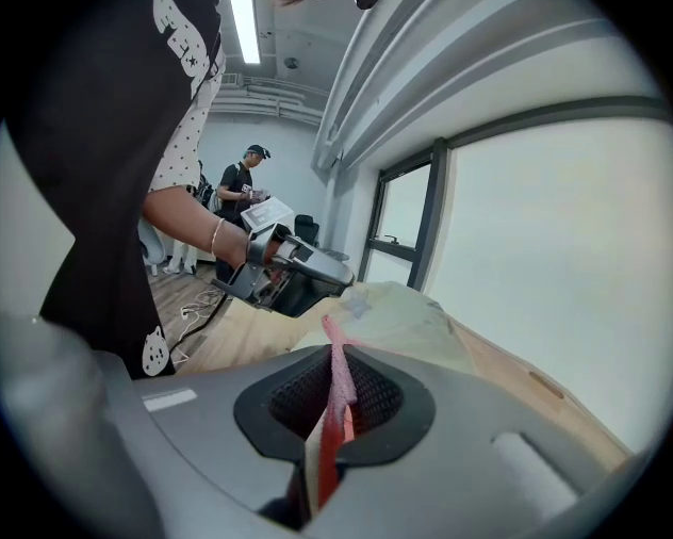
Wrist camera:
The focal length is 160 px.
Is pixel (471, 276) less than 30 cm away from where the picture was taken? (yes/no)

no

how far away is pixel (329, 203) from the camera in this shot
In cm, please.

around 230.5 cm

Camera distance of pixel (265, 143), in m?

around 2.051 m

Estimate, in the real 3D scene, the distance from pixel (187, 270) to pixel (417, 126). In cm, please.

around 314.2 cm

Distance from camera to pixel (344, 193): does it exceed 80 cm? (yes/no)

yes

